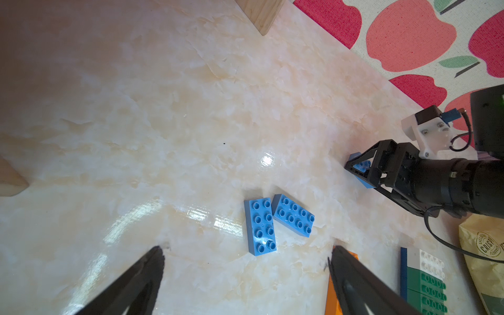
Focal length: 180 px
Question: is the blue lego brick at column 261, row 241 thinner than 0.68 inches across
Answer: no

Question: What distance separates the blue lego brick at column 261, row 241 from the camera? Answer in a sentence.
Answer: From where the picture was taken, the blue lego brick at column 261, row 241 is about 8.8 inches away.

